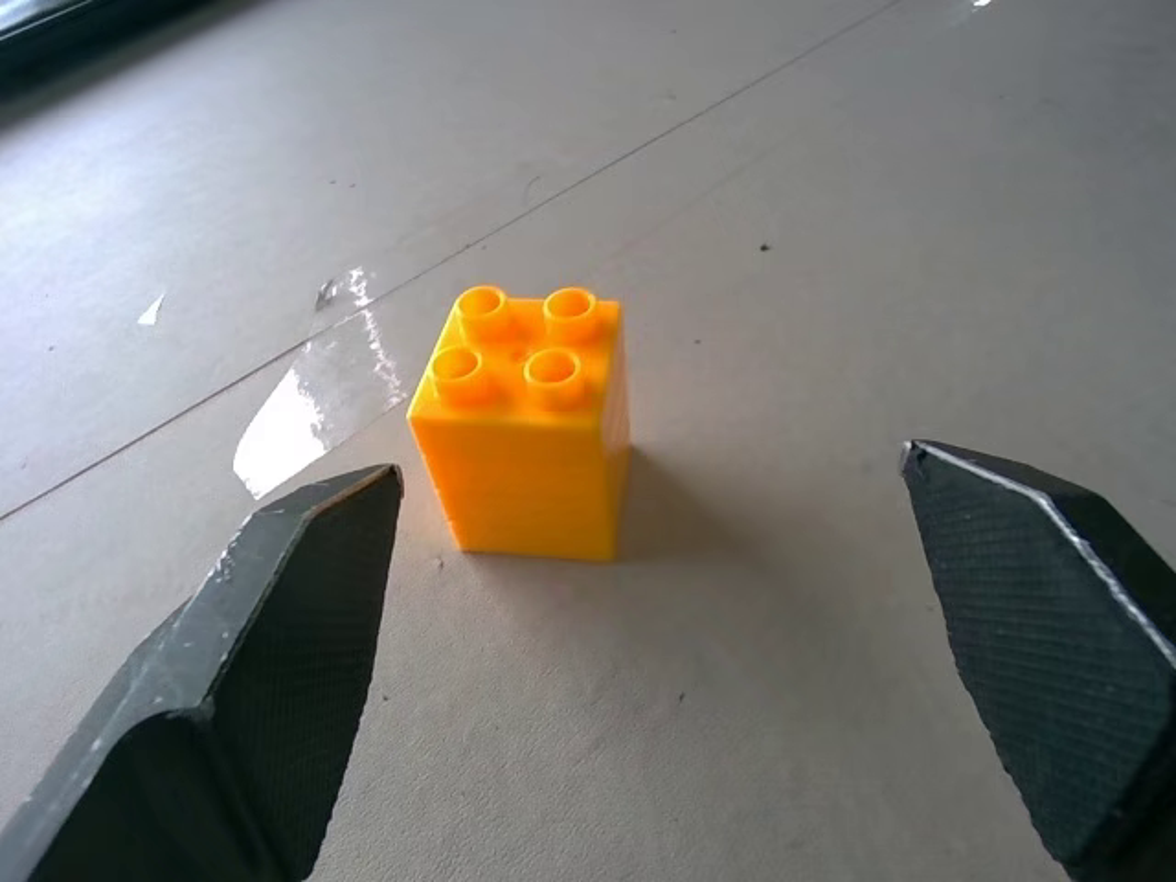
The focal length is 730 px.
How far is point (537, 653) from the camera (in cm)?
12.2
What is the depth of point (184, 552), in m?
0.139
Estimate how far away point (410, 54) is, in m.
0.296
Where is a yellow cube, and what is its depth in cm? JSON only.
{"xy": [520, 403], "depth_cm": 11.5}
